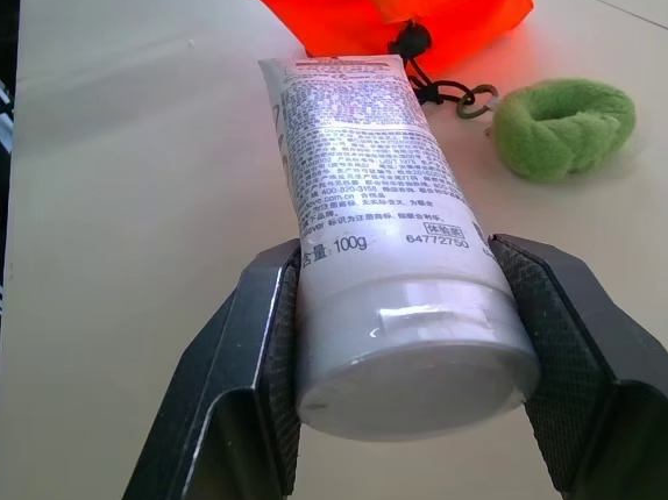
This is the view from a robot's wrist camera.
width of the fuzzy green pom-pom at pixel (556, 127): 0.058 m
